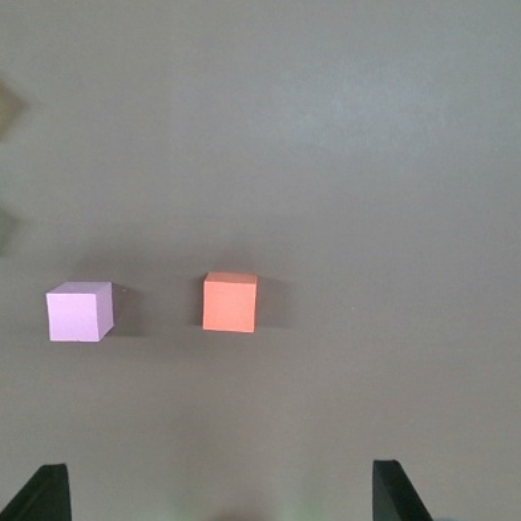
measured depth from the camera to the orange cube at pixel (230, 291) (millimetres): 609
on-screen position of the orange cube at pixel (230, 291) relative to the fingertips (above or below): above
